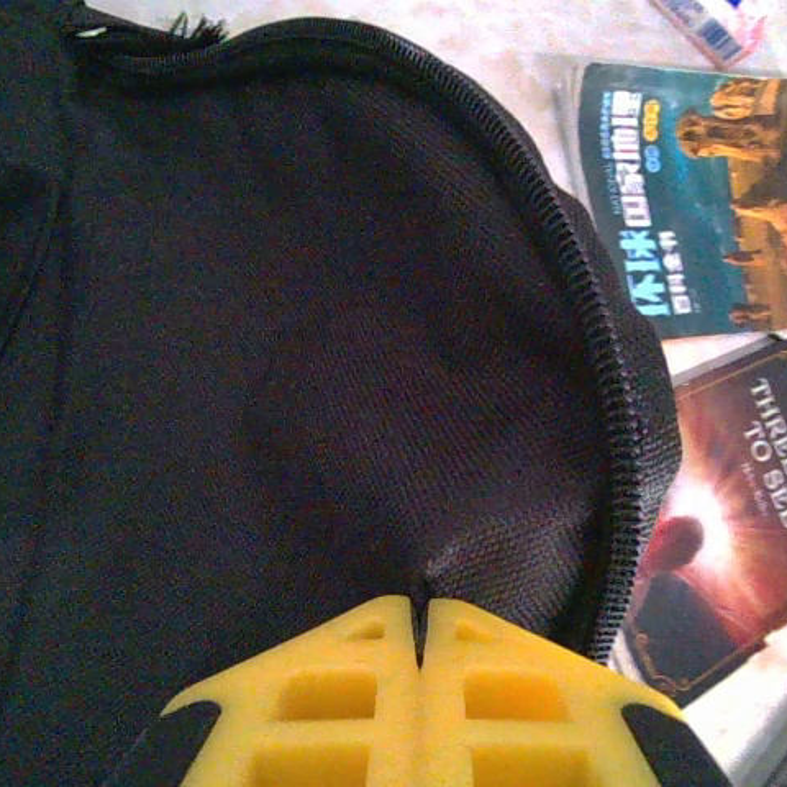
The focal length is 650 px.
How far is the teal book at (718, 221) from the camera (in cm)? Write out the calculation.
Actual size ≈ 15.5 cm
Edges: (708, 74), (726, 331)
Size in pixels = sqrt((726 - 708)^2 + (331 - 74)^2) = 258 px
Distance from the camera = focal length * actual size / size in pixels = 650 * 15.5 / 258 = 39.1 cm
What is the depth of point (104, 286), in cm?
19.3
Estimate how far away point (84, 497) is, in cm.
17.6
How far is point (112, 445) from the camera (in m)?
0.18
